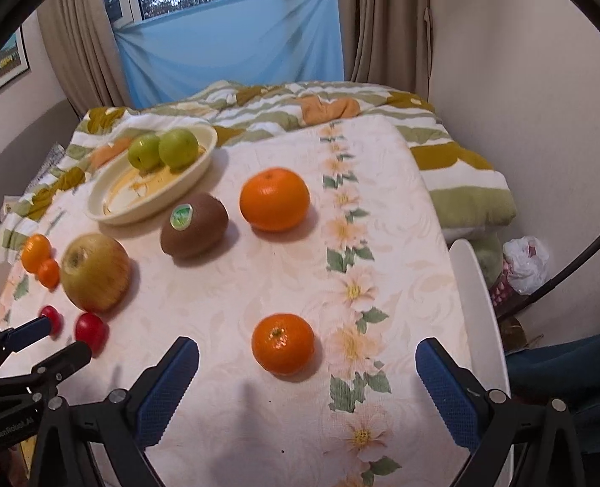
(1) Which of the stickered kiwi located at 194,224 or the striped flowered quilt located at 452,165 is the shorter distance from the camera?
Solution: The stickered kiwi.
(2) Seen from the camera, which is farther off, the large orange located at 274,198 or the white bag located at 524,266?
Solution: The white bag.
(3) Tell me how far into the scene the small orange located at 283,344 sits, measured from the camera.
Solution: About 13.1 cm.
(4) Which is the closer of the two, the spot at pixel 228,452 or the spot at pixel 315,322?
Solution: The spot at pixel 228,452.
